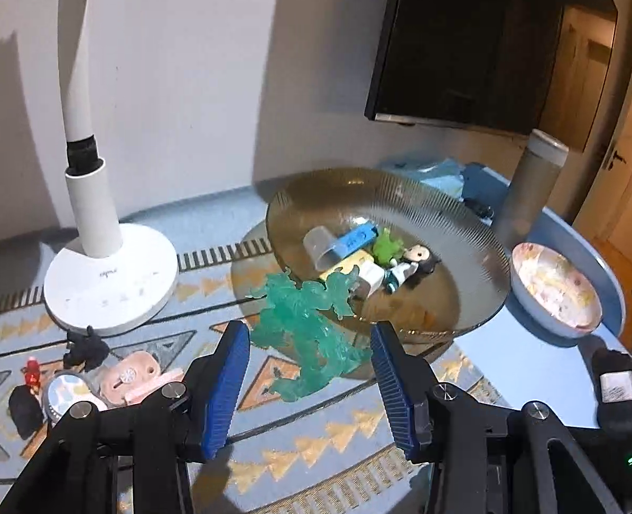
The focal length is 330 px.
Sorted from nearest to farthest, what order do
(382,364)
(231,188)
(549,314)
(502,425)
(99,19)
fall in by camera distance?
(502,425) → (382,364) → (99,19) → (549,314) → (231,188)

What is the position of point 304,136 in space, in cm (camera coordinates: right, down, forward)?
(-1.5, -16.6, 42.6)

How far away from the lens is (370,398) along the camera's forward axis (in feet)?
0.84

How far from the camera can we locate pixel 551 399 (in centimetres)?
26.5

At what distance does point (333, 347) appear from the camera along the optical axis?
0.12 meters

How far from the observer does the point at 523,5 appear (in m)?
0.31

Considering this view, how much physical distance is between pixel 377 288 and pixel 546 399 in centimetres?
23.7

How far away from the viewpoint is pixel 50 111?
235 millimetres

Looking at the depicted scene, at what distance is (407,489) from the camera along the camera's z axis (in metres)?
0.20

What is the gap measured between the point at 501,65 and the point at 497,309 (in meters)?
0.37

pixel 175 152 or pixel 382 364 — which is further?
pixel 175 152

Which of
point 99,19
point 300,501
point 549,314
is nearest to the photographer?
point 300,501

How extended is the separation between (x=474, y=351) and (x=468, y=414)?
286 millimetres

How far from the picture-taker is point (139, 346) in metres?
0.25

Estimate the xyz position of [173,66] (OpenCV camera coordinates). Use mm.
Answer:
(-154, -204, 283)

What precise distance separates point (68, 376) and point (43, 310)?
0.371 feet

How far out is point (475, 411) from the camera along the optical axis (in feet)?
0.22

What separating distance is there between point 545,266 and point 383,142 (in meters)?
0.34

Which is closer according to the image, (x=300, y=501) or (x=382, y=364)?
(x=382, y=364)

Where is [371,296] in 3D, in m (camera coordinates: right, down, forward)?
(0.060, 0.043, 0.348)

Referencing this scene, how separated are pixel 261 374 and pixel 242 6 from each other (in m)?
0.37

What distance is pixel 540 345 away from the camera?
1.070ft

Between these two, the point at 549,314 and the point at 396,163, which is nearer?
the point at 549,314
